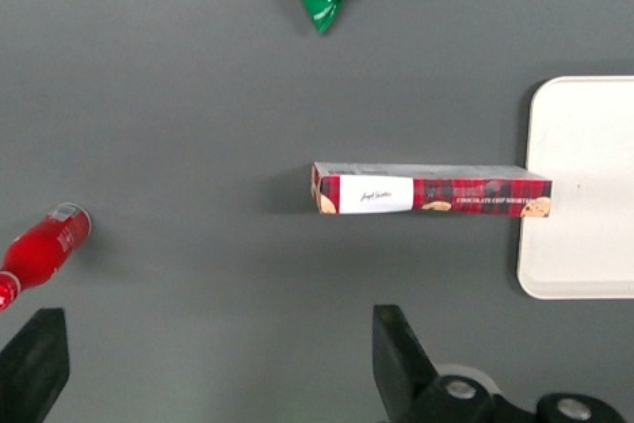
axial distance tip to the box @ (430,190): 35.1 cm
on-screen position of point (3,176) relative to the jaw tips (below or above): Above
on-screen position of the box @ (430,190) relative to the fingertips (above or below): Above
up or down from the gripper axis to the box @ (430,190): Down
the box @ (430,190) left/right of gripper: Right
